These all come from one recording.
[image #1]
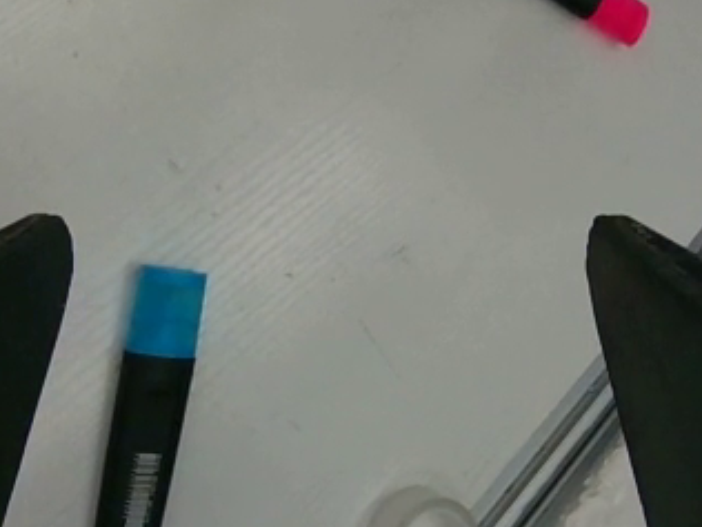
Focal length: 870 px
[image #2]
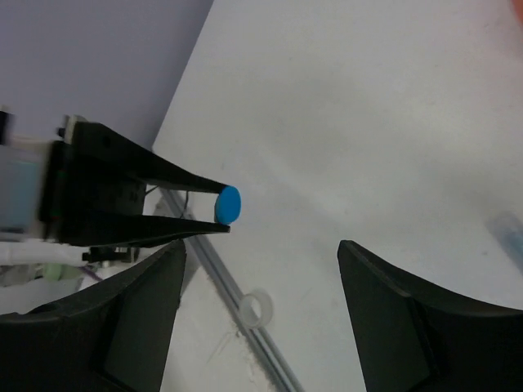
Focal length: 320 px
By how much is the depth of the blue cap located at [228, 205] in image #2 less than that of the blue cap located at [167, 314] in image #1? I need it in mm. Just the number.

69

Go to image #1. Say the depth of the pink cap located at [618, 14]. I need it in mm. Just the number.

440

